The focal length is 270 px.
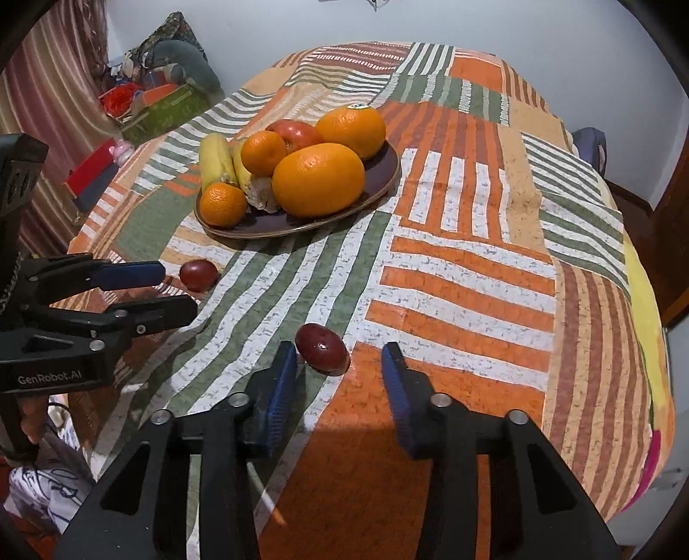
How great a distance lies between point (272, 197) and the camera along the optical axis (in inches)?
7.68

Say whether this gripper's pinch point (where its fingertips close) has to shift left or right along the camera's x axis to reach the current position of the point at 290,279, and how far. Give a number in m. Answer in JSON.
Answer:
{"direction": "left", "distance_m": 0.030}

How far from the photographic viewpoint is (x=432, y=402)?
0.075 meters

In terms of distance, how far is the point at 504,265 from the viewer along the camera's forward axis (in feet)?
0.474

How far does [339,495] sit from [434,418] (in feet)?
0.164

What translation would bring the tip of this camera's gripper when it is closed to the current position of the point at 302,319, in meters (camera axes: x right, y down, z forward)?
(-0.019, -0.018, 0.014)

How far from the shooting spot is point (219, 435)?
0.061 metres

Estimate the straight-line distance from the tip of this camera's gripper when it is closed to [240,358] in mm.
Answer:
52

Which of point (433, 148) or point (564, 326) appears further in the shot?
point (433, 148)

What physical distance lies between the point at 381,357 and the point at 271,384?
0.054m

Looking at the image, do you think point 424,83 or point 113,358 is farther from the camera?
point 424,83

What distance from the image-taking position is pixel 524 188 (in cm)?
18.1

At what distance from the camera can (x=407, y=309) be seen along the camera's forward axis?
5.43 inches

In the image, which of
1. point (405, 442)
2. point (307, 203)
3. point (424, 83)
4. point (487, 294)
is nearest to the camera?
point (405, 442)

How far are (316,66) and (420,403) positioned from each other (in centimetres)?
57.7

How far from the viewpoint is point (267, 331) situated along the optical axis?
0.140 metres

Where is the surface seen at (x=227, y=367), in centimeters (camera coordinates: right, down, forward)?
(-5.6, 4.2, 12.4)

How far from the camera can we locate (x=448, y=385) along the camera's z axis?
117 millimetres

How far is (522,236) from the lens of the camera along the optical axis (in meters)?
0.164

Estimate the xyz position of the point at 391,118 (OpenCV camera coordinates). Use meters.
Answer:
(0.070, -0.213, 0.288)

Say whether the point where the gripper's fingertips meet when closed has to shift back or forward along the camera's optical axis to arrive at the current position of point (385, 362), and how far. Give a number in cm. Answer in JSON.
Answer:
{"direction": "back", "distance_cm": 1.8}

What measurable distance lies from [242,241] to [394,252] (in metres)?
0.112

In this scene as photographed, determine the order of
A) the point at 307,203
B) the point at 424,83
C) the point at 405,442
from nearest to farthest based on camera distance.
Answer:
the point at 405,442, the point at 307,203, the point at 424,83

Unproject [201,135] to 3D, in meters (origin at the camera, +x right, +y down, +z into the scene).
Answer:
(-0.224, -0.249, 0.350)

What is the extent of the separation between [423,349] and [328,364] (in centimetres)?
4.9

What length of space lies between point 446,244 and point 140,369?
202 millimetres
